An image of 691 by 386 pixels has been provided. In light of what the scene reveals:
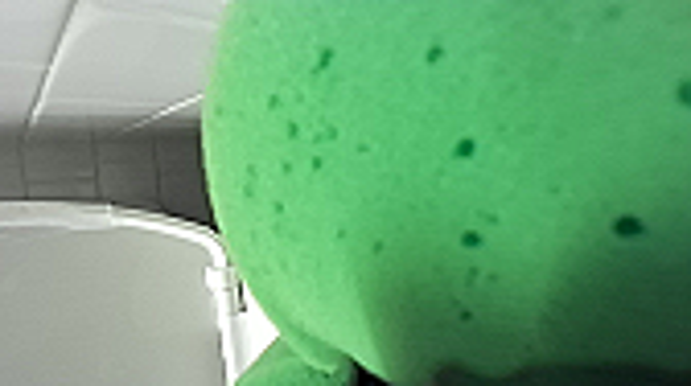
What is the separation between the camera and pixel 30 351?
1.094ft

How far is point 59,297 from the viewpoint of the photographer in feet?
1.131

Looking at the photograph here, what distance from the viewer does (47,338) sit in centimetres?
34.0

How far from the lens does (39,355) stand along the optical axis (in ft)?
1.103

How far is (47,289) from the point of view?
34.2 cm

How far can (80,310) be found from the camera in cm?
34.8

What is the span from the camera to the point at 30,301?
0.336 m

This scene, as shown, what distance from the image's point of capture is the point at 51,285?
34.3 cm
